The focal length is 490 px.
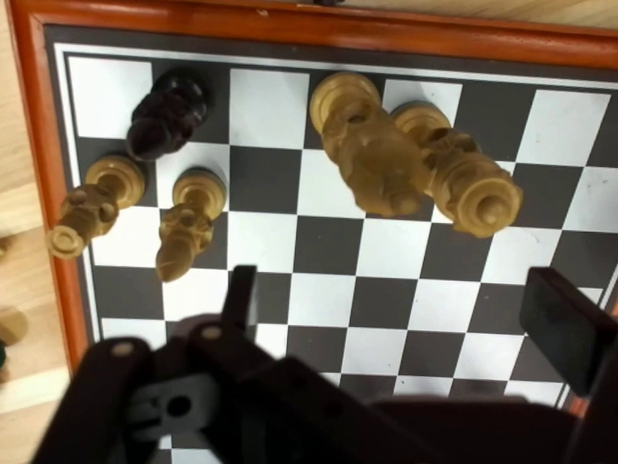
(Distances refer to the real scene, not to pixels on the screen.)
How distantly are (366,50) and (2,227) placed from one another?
242mm

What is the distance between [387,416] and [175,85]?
0.645ft

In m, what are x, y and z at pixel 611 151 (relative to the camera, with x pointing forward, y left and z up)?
(0.271, -0.167, 0.045)

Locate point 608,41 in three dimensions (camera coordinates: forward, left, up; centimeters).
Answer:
(25.0, -15.3, 9.7)

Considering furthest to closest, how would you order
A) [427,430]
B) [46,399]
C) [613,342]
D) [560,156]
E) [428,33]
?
[46,399] → [560,156] → [428,33] → [613,342] → [427,430]

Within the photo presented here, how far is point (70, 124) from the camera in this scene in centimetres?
25.4

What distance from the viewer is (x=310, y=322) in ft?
1.04

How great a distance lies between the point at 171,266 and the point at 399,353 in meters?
0.19

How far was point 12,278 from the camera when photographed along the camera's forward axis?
315mm

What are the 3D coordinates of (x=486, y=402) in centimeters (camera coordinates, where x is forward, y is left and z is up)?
(9.5, -3.5, -3.3)

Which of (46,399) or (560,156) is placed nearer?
(560,156)

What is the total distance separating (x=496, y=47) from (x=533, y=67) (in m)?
0.02

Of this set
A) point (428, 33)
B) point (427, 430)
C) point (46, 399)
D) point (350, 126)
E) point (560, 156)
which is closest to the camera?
point (427, 430)

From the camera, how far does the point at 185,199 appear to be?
0.26m

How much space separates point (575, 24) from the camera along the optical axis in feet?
0.85

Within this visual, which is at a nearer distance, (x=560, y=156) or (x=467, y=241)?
(x=560, y=156)

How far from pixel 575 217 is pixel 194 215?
0.22 m

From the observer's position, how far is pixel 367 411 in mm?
83

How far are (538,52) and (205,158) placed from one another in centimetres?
18.1

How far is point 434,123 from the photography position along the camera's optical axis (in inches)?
9.33

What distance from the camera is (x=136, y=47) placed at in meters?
0.24

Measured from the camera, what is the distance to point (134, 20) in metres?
0.24
